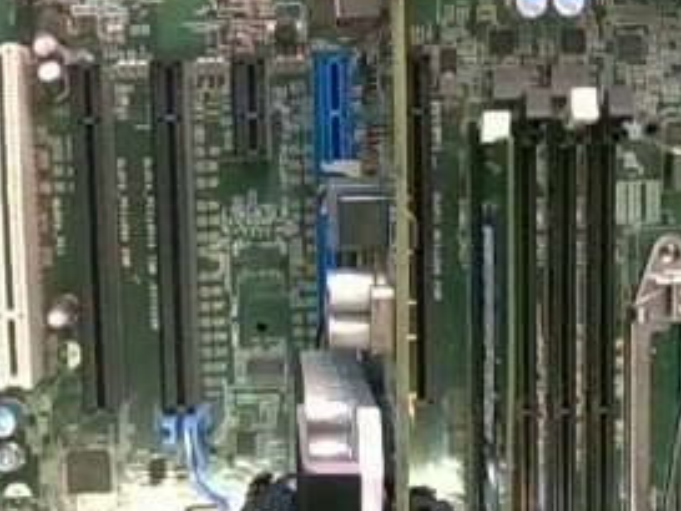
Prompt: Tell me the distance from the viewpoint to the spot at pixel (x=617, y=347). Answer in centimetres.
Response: roughly 26.3 centimetres

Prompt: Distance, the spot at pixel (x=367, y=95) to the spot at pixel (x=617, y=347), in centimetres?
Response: roughly 9.3 centimetres

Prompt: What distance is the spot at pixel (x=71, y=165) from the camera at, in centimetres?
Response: roughly 25.0 centimetres

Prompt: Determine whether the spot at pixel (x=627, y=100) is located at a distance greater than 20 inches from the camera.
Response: no

